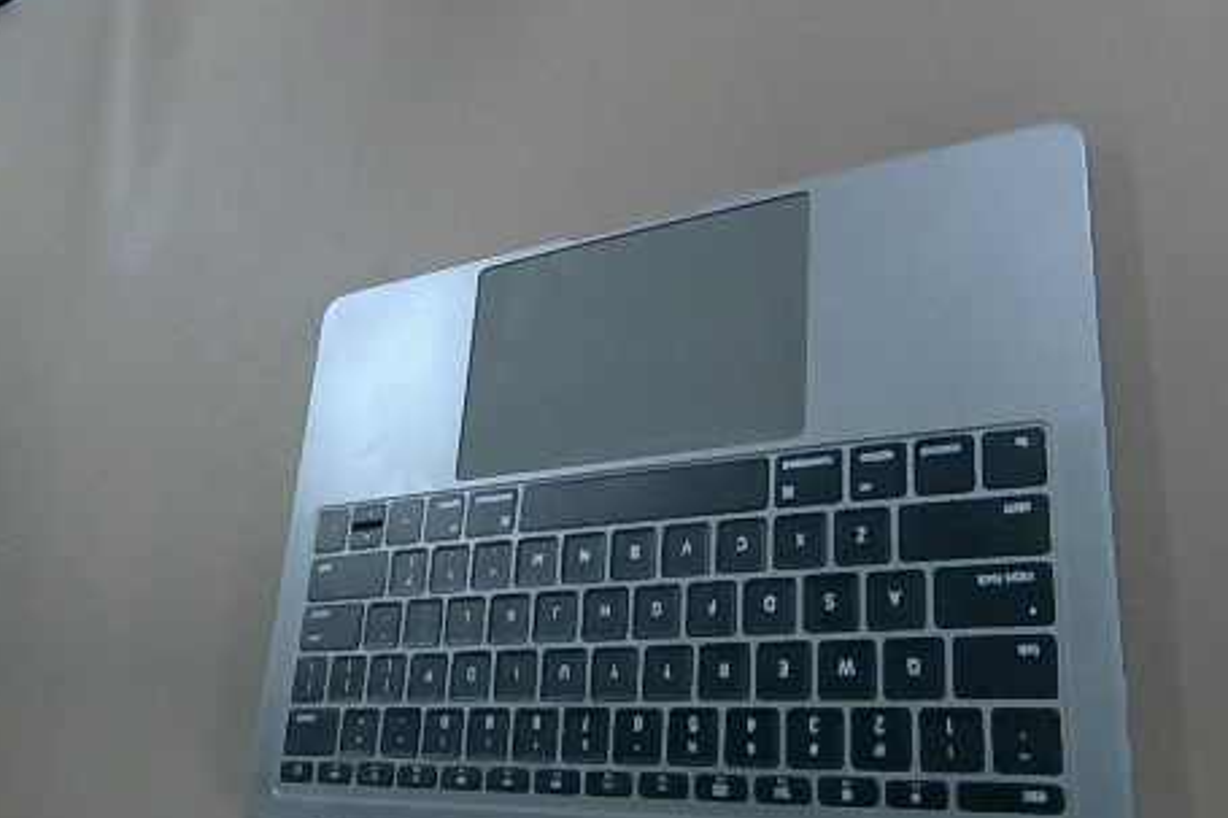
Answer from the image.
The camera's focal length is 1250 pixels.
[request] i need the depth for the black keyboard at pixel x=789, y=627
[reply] About 35.9 centimetres.
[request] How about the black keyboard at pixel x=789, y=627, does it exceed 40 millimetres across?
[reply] Yes.
